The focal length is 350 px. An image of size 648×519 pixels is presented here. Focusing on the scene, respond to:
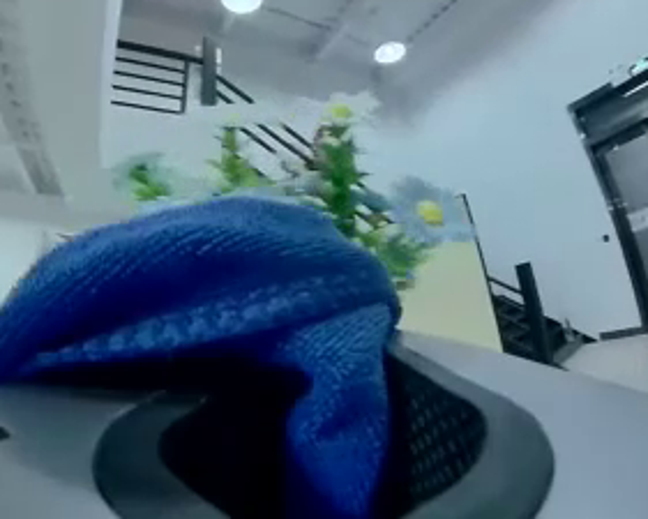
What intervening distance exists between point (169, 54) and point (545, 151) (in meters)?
5.168

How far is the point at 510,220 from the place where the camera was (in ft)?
16.436

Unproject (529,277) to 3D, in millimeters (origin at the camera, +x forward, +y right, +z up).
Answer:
(3645, 2277, -301)

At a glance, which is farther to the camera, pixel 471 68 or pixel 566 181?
pixel 471 68

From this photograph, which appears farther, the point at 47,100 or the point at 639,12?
the point at 639,12

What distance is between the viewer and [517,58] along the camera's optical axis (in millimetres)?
4363

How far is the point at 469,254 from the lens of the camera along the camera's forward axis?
2.167 meters

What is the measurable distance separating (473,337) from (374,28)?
5.803m

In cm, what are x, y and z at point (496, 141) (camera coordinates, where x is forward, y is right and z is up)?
(497.4, 279.7, 176.5)

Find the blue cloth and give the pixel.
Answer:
[261,340]

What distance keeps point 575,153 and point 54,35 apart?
5.633 meters

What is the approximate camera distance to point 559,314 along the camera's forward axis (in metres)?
4.578

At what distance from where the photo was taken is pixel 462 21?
489.0cm

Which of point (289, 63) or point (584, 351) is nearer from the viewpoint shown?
point (584, 351)

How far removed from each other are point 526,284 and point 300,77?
191.90 inches

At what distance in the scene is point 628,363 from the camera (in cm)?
305.7

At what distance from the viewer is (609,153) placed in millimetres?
3725

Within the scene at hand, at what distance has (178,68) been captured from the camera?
10.934 feet
